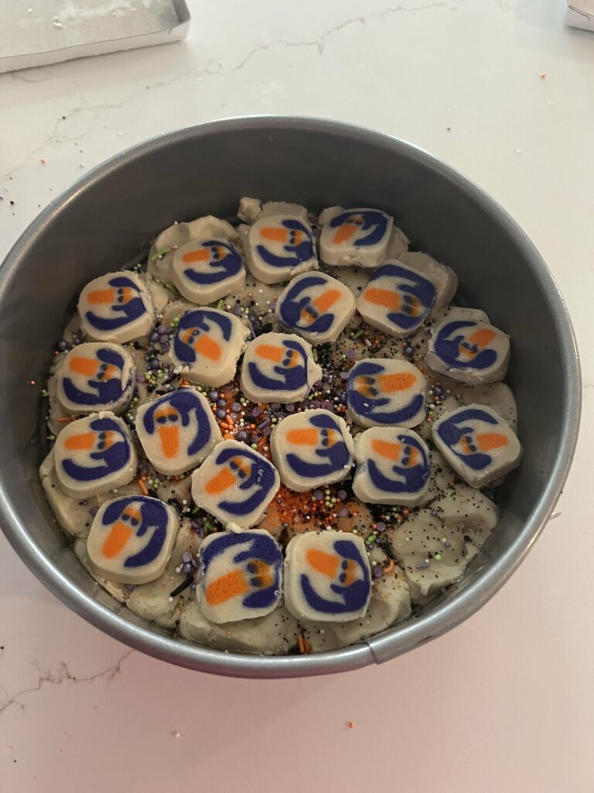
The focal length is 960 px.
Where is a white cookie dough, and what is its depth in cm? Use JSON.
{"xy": [132, 538], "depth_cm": 37.4}
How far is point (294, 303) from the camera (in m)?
0.420
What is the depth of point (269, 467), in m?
0.388
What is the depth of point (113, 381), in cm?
40.2
